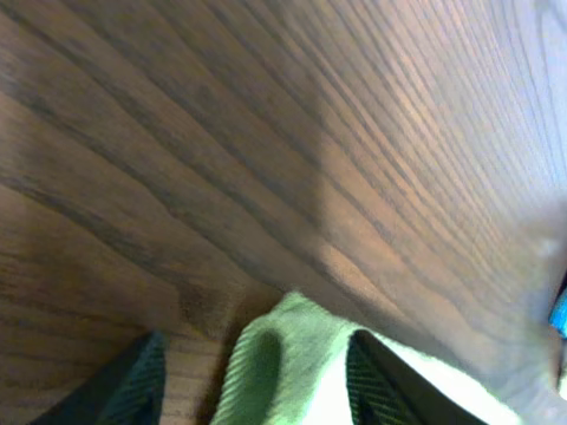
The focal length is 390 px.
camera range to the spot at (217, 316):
0.109 m
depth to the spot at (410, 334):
0.200 m
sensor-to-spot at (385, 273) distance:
0.172 m
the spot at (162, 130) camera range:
0.088 m
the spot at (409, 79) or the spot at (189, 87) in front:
The spot at (189, 87)
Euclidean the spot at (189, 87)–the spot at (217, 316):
0.063 m
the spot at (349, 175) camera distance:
0.141 m
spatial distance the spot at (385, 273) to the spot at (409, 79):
0.081 m
